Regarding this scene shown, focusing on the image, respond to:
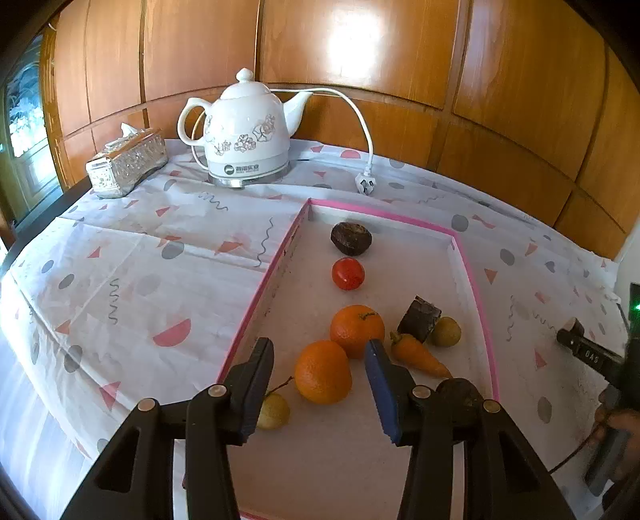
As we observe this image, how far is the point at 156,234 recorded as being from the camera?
0.267 metres

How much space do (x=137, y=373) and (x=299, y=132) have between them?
495 mm

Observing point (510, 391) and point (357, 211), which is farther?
point (357, 211)

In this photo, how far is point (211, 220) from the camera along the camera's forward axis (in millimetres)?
286

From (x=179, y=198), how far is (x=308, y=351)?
32.6cm

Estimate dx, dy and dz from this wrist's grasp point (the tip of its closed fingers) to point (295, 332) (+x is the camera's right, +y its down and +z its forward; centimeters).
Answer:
(-1.7, 0.7, 5.7)

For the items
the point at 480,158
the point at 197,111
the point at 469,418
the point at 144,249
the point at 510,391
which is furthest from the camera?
the point at 197,111

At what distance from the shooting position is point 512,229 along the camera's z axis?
36.6cm

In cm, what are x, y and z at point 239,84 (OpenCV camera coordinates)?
(-12.2, -30.6, 28.2)

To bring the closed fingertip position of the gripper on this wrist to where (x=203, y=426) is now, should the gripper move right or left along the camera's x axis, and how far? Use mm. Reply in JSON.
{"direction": "left", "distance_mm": 33}

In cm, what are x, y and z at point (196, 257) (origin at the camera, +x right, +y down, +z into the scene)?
(-13.0, -2.2, 24.1)

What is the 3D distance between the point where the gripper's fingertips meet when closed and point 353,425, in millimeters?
67

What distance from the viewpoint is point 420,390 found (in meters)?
0.075

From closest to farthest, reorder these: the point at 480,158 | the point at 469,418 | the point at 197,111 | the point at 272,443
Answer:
the point at 469,418
the point at 272,443
the point at 480,158
the point at 197,111

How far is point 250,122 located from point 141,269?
0.249 m

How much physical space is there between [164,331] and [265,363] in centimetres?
13.6

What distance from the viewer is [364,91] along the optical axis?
0.361 m

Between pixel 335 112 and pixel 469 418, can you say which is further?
pixel 335 112

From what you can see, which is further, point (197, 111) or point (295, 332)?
point (197, 111)

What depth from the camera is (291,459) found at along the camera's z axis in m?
0.122

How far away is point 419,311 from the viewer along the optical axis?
170 mm

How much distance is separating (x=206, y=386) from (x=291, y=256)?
0.146m

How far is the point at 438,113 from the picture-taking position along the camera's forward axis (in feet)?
1.152

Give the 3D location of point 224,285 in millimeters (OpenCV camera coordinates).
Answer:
(-87, 6, 219)

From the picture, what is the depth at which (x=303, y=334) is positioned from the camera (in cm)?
18.7

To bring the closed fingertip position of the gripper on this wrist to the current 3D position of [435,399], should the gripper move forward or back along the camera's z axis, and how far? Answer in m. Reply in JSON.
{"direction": "back", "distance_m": 0.061}

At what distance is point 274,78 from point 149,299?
1.524ft
